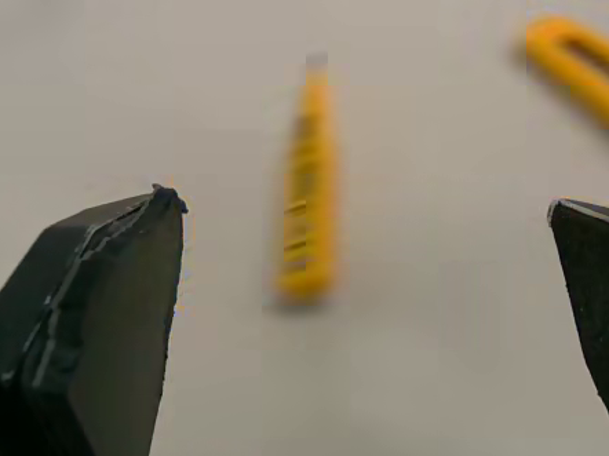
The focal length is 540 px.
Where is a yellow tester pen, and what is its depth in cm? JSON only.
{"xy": [305, 277], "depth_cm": 16.5}
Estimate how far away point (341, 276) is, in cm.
18.0
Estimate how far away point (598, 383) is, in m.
0.09
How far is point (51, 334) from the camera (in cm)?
5.8
